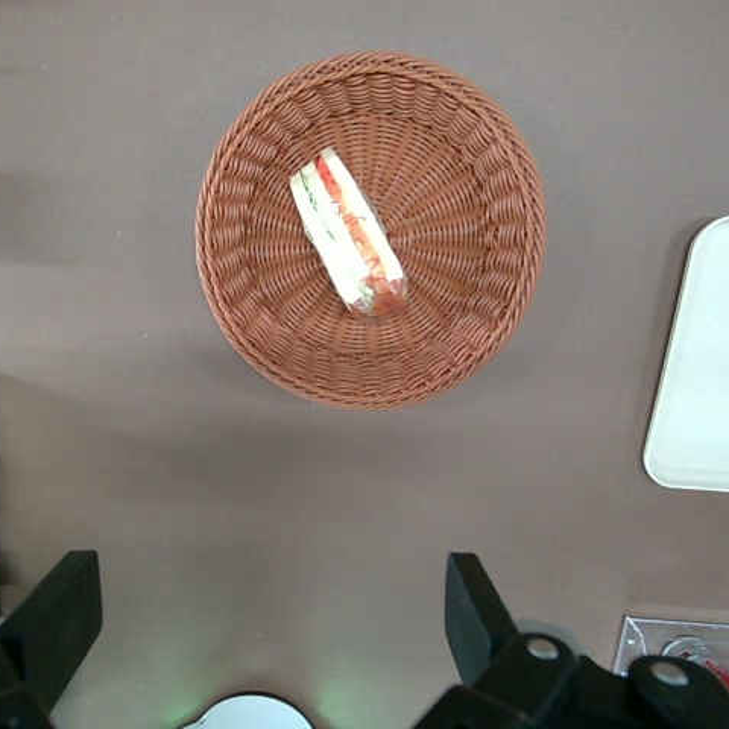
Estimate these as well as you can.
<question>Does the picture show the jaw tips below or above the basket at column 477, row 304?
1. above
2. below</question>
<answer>2</answer>
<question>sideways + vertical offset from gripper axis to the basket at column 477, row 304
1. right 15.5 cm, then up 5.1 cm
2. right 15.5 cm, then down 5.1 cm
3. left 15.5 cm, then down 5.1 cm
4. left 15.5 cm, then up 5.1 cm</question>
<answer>1</answer>
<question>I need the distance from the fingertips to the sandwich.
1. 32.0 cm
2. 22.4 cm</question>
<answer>1</answer>
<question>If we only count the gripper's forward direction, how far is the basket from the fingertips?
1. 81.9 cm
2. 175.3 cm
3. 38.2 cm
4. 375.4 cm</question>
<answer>3</answer>
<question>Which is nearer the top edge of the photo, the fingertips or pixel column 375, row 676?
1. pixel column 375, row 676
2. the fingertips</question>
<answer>2</answer>
